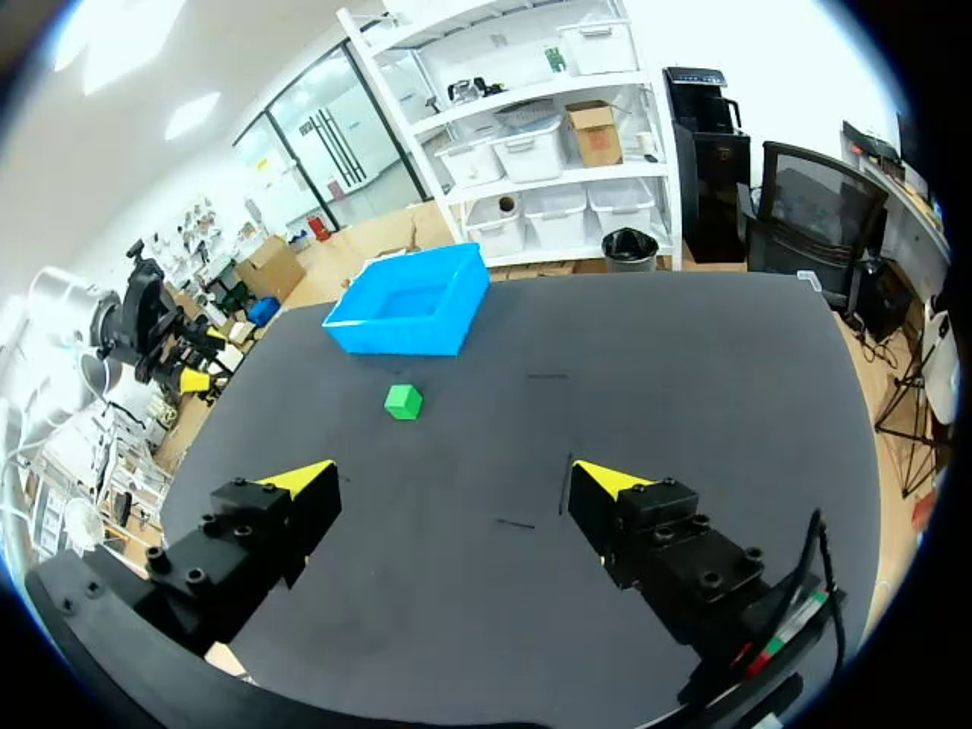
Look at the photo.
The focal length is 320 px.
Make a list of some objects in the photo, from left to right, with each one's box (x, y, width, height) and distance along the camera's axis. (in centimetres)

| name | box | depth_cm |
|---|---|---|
| brown cardboard box | [234, 235, 71, 67] | 291.9 |
| blue plastic tray | [323, 243, 166, 112] | 52.6 |
| green cube | [384, 384, 38, 37] | 35.6 |
| clear plastic storage bin | [436, 131, 68, 56] | 130.9 |
| white metal shelf | [445, 161, 223, 44] | 113.8 |
| clear plastic storage bin | [465, 194, 60, 64] | 152.4 |
| clear plastic storage bin | [489, 115, 76, 67] | 108.7 |
| clear plastic storage bin | [524, 184, 64, 65] | 134.2 |
| brown cardboard box | [565, 100, 58, 67] | 92.9 |
| clear plastic storage bin | [588, 178, 67, 57] | 129.6 |
| black trash can | [601, 228, 58, 44] | 126.0 |

